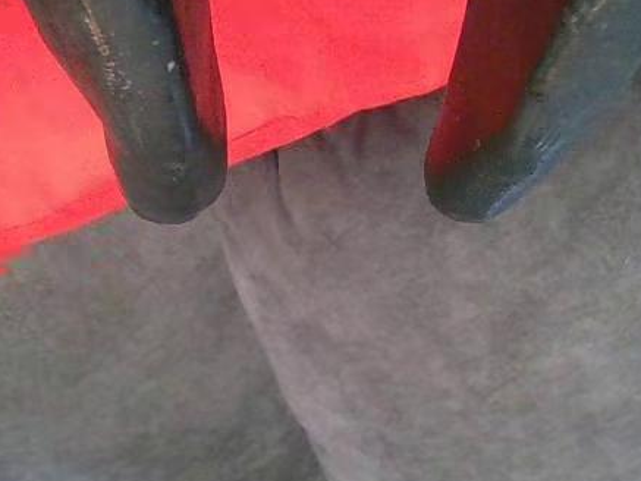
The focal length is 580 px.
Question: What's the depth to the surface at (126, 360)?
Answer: Around 35.8cm.

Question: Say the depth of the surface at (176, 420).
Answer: Around 40.6cm.

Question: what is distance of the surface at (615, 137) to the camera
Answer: Around 19.1cm.

